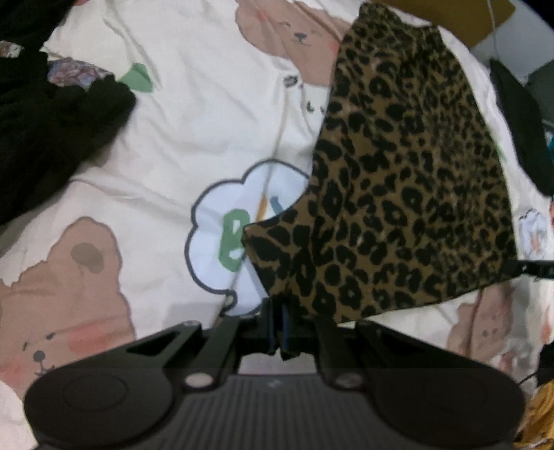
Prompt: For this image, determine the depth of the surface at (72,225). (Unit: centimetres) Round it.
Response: It's roughly 16 centimetres from the lens.

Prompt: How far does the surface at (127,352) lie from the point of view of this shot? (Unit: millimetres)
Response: Roughly 67 millimetres from the viewpoint.

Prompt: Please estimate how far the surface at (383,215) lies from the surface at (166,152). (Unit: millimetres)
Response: It's about 187 millimetres.

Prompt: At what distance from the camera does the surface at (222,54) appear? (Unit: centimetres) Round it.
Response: It's roughly 20 centimetres from the lens.

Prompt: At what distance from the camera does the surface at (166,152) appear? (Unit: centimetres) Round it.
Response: Its depth is about 18 centimetres.

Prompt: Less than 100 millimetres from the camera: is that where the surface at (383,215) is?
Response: No.

